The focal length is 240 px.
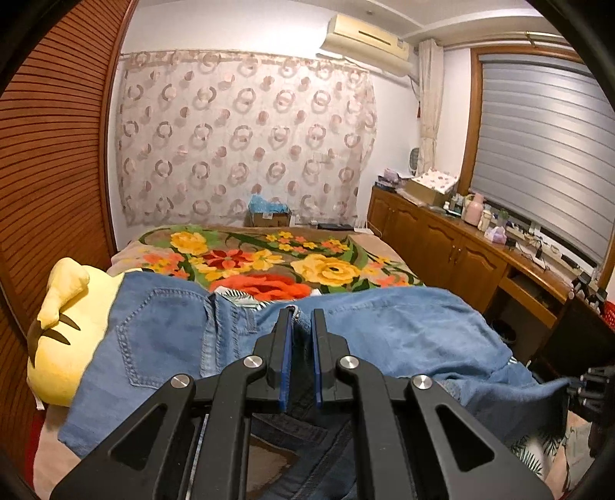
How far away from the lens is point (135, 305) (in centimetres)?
23.3

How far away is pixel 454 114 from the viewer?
1.471 metres

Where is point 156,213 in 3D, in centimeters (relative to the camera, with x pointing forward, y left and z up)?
(163.8, 117.9, 36.4)

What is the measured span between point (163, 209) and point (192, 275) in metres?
1.167

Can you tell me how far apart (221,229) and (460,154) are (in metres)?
1.914

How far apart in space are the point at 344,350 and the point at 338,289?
0.812 meters

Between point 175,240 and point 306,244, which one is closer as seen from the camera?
point 175,240

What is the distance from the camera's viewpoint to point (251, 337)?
0.288 metres

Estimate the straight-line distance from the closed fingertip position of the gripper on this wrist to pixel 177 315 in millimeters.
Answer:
193

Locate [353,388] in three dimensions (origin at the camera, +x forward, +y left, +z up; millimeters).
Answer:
(67, -17, -42)

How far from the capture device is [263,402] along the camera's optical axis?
63mm

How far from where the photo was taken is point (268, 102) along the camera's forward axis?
4.987ft

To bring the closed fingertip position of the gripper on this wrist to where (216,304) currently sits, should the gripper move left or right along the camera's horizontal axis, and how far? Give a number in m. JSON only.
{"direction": "left", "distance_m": 0.106}

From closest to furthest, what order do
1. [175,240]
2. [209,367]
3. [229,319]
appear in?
[209,367] < [229,319] < [175,240]

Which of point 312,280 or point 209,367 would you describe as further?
point 312,280

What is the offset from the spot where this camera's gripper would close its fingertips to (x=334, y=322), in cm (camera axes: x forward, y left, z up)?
(19.8, -4.6, -5.7)

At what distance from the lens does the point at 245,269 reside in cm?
93.4

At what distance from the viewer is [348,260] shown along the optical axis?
1.137 m

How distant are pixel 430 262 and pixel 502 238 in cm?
55.0

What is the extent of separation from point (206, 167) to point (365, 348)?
5.750 ft

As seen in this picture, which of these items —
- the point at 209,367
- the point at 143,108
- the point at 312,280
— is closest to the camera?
the point at 209,367

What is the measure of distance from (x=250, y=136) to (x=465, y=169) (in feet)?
5.663

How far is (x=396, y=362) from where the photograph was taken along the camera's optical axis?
0.269 m

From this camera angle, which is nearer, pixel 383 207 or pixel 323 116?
pixel 323 116

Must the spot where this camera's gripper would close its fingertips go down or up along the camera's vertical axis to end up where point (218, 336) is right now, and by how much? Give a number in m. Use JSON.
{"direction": "down", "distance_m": 0.056}

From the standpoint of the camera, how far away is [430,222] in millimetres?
1467

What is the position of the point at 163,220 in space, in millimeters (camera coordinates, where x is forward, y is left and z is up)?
(1681, 1130, 310)
